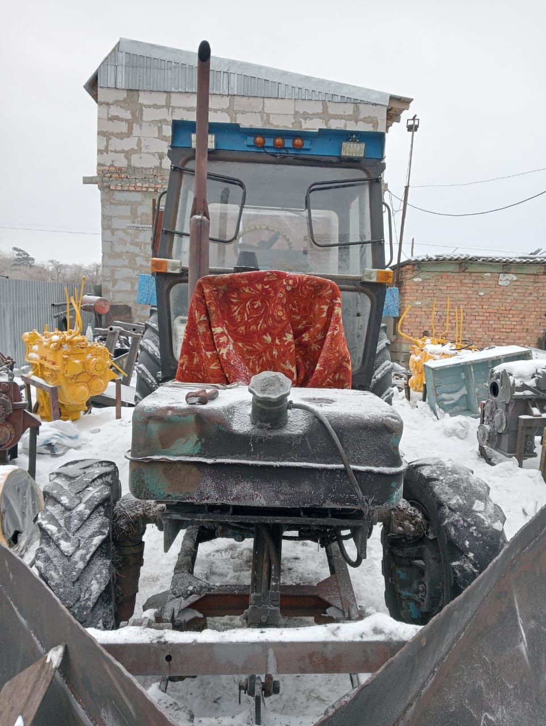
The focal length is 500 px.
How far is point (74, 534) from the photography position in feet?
6.67

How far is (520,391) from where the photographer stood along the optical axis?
17.5ft

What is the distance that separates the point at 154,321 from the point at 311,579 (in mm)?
2134

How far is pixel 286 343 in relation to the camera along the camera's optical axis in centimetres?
249

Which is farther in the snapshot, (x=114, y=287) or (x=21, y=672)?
(x=114, y=287)

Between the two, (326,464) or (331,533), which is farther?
(331,533)

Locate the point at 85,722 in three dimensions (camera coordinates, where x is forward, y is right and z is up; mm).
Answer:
(1213, -458, -877)

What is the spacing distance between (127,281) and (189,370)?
31.8ft

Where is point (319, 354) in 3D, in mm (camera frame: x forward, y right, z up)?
(2566, 240, 42)

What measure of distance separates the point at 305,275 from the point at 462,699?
188 centimetres

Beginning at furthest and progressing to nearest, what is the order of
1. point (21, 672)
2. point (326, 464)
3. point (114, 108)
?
point (114, 108), point (326, 464), point (21, 672)

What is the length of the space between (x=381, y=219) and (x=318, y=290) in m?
1.11

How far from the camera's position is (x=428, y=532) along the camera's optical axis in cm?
232

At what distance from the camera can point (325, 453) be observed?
1.72 meters

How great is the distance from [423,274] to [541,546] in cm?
1347

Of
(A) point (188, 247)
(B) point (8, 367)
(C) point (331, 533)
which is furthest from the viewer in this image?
(B) point (8, 367)

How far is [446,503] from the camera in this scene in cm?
221

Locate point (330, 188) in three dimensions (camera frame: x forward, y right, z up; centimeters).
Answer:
(328, 38, 115)

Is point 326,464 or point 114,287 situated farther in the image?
point 114,287

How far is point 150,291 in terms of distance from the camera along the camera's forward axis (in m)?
3.84

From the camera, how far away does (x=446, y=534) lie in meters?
2.15

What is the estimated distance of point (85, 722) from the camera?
1212 mm

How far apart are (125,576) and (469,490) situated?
1661 mm
